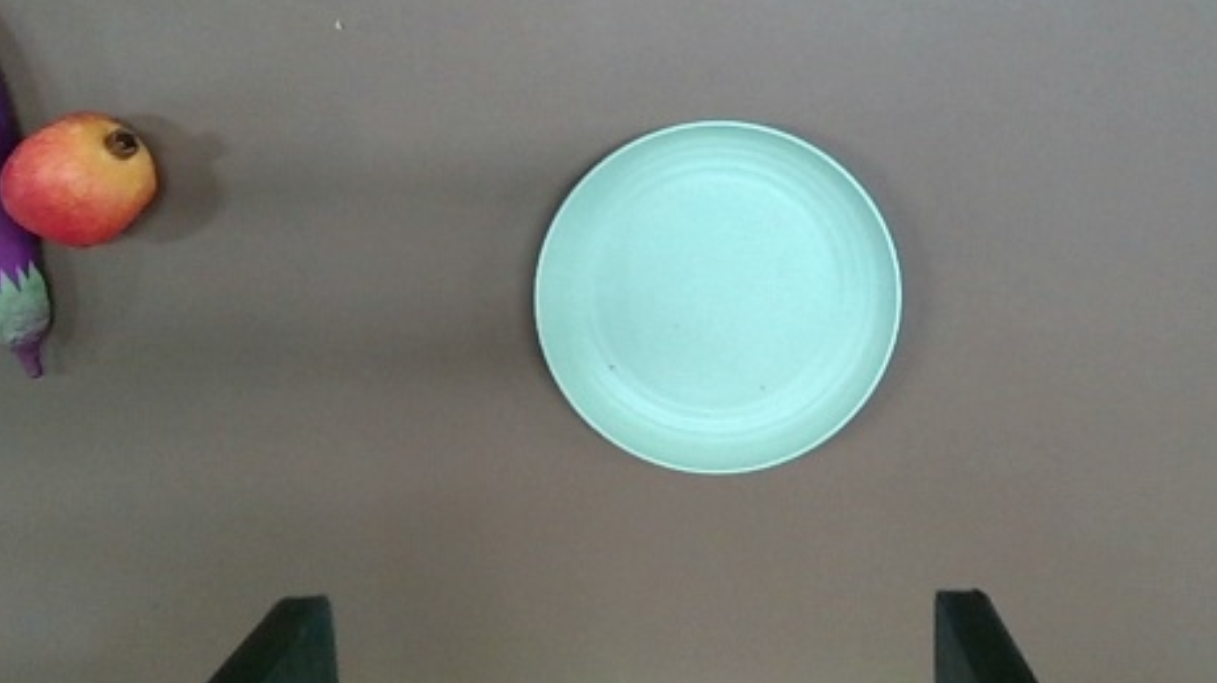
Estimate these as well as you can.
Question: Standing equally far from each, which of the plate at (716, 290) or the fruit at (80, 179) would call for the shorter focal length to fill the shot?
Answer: the plate

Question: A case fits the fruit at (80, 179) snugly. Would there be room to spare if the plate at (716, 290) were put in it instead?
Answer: no

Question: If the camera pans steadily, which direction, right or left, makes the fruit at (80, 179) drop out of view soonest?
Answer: right

